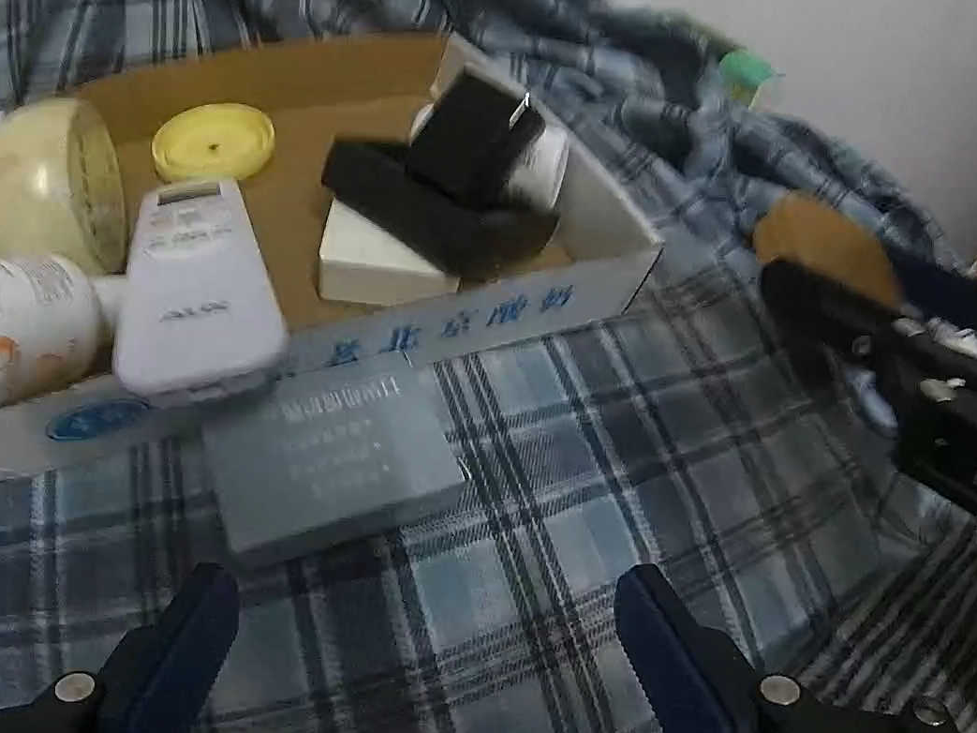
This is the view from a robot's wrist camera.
<question>Would you mind estimating how wide the grey box near (345, 453) is?</question>
<answer>around 0.063 metres</answer>
<question>camera to the shallow cardboard box near (319, 93) distance pls</question>
<answer>around 0.265 metres</answer>
<question>Quick check: how far is the shallow cardboard box near (319, 93) from the grey box near (345, 453)?</question>
<answer>around 0.215 metres</answer>
<question>Which one's nearer, the grey box near (345, 453) or the white remote?</question>
<answer>the white remote</answer>
